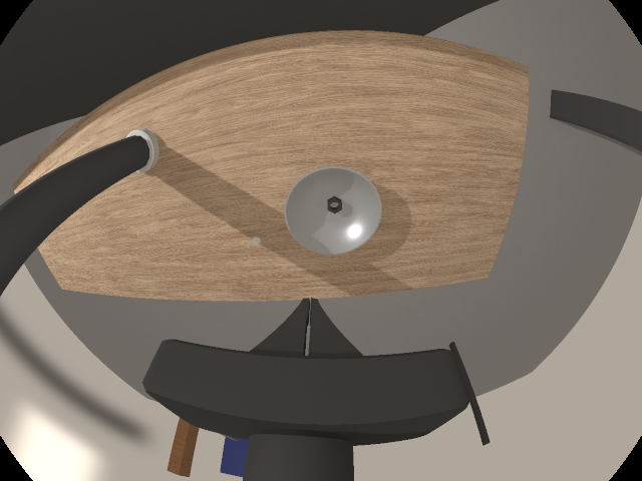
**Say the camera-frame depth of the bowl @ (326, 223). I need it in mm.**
About 448 millimetres

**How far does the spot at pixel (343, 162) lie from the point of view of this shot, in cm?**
About 38.8 centimetres

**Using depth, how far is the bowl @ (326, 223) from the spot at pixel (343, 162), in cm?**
About 12.2 centimetres

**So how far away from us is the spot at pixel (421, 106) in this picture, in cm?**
About 32.9 centimetres

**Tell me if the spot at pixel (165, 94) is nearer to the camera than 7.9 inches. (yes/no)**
No

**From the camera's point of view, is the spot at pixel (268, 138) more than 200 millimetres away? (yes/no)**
Yes

